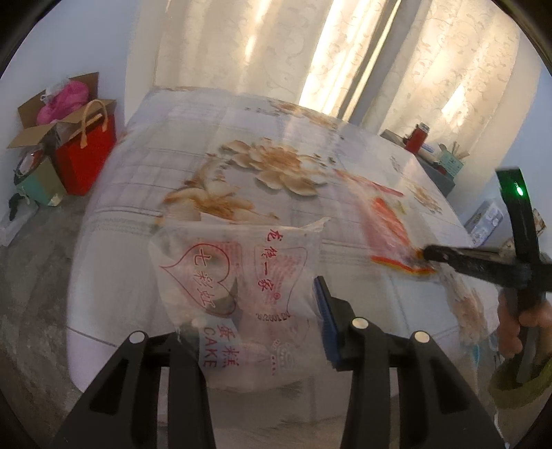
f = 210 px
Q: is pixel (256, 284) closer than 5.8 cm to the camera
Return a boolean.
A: false
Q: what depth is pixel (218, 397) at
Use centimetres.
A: 8.5 cm
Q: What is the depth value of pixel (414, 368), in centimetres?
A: 4.9 cm
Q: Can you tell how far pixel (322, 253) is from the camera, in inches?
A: 6.8 in
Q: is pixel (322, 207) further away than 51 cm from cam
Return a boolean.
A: false
